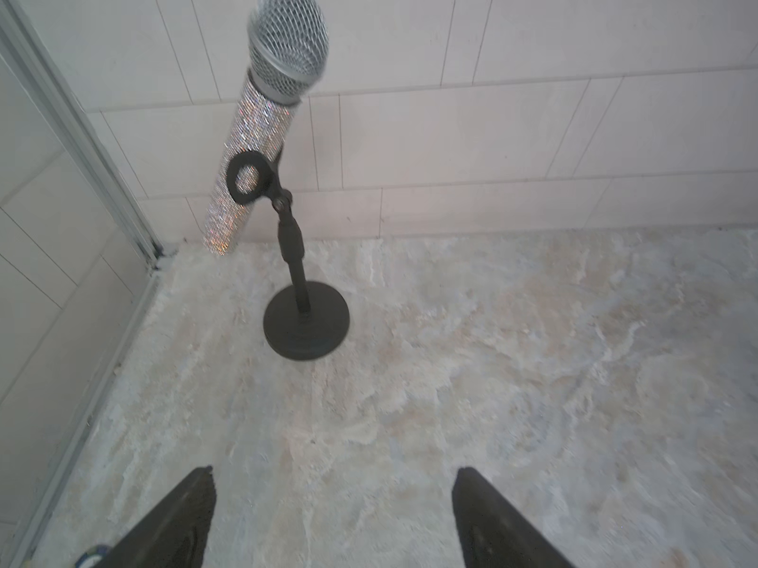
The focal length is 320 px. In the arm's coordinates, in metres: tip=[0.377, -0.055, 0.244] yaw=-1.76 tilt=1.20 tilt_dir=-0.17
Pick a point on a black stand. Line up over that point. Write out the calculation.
Black stand: at (306, 321)
Spot straight below the gripper: (350, 556)
Gap right in the image ≈ -0.049 m
Gap up in the image ≈ 0.217 m
Image right, in the arm's axes = (cos(yaw), sin(yaw)) = (cos(-1.76), sin(-1.76)) = (-0.188, -0.982)
Image up, in the arm's axes = (-sin(yaw), cos(yaw)) = (0.982, -0.188)
Move = gap right × image right + gap up × image up = -0.049 × (-0.188, -0.982) + 0.217 × (0.982, -0.188) = (0.222, 0.007) m
Goal = tip + move = (0.377, -0.055) + (0.222, 0.007) = (0.599, -0.048) m
Distance to move = √(0.222² + 0.007²) = 0.222 m
Already lined up (within 0.02 m)? 0.222 ≥ 0.02, so no
